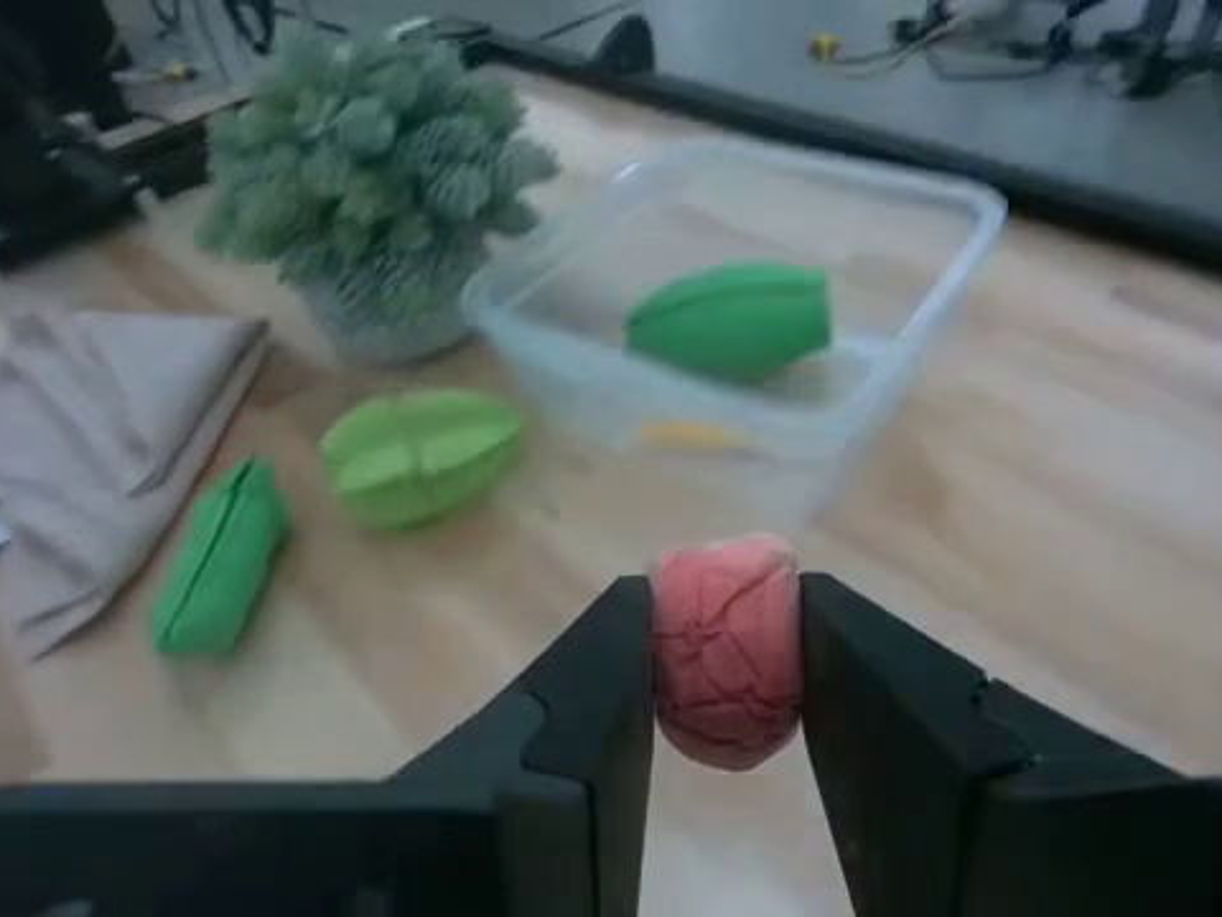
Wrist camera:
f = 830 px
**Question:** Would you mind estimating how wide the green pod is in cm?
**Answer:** 5.0

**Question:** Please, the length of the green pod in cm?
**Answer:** 8.7

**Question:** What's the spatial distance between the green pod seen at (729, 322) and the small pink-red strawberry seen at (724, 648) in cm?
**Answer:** 26.2

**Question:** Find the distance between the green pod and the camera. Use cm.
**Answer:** 34.4

